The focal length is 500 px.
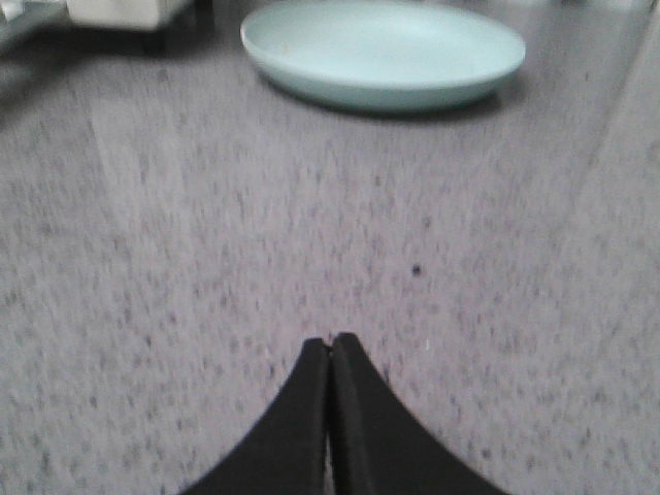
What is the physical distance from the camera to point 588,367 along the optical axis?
0.168m

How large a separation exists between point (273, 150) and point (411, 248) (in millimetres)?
101

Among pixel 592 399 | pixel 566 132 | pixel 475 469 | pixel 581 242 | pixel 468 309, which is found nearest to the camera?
pixel 475 469

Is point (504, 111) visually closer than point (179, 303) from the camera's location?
No

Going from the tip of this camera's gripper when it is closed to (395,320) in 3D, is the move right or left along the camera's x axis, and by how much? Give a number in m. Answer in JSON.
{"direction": "right", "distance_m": 0.021}

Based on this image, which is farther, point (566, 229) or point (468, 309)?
point (566, 229)

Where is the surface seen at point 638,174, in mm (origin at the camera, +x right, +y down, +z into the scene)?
(160, -33, 268)

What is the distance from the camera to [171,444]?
0.138 metres

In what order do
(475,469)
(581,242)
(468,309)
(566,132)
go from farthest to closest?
(566,132) > (581,242) > (468,309) > (475,469)

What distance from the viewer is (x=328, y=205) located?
0.230 m

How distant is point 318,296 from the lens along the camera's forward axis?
0.184m

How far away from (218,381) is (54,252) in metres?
0.090

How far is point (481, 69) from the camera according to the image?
364 millimetres

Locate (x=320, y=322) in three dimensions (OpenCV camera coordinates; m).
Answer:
(-0.005, 0.030, 0.175)

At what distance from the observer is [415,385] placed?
0.157 metres

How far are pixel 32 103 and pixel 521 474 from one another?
308mm

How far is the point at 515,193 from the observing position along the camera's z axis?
0.811ft

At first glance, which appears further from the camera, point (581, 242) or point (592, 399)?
point (581, 242)

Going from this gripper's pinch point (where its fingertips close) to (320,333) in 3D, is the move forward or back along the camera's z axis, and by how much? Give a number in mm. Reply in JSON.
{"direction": "forward", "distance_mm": 54}

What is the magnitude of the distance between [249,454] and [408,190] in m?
0.188

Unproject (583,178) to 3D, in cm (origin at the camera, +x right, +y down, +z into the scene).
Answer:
(12.8, -3.0, 26.2)

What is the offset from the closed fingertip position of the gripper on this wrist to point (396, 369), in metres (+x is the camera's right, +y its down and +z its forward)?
(0.019, 0.011, 0.044)

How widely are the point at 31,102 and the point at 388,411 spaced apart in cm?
30.2

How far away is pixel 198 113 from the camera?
297 millimetres

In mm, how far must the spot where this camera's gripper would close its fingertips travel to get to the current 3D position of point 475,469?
53

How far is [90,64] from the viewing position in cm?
34.8

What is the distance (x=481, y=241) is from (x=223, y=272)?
10.8 centimetres
